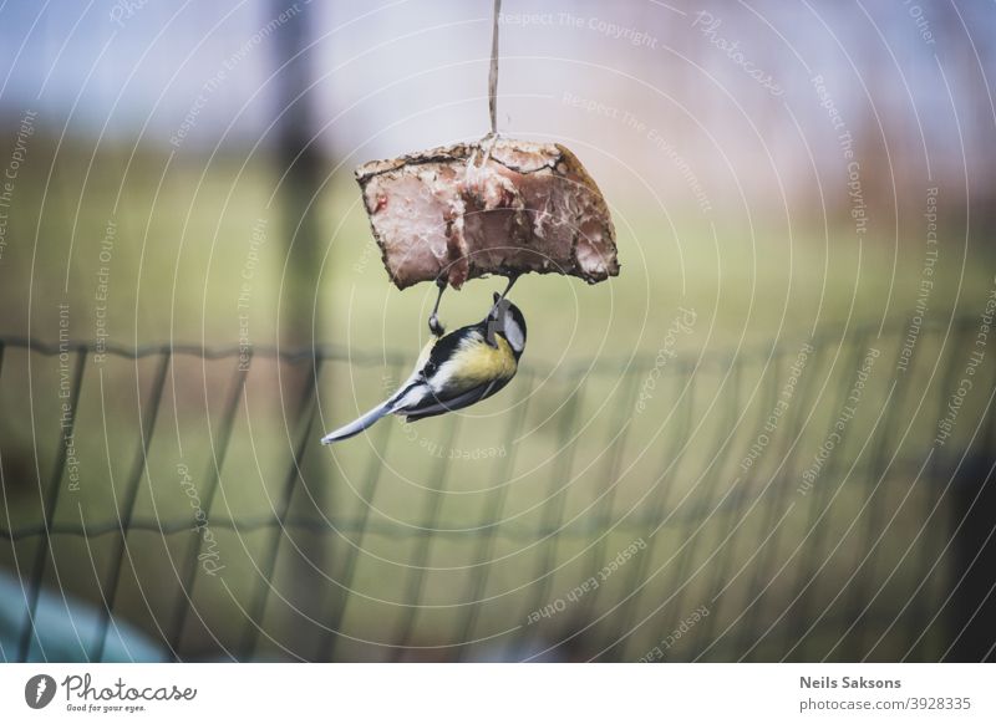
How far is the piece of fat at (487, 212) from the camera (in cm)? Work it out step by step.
Endpoints: (367, 216), (608, 207)
Actual size ≈ 14.1 cm
Size in the image = √((608 - 367)² + (216 - 207)²) = 241 px
Focal length ≈ 8910 px
Distance = focal length × actual size / size in the image = 8910 × 14.1 / 241 = 521.3 cm
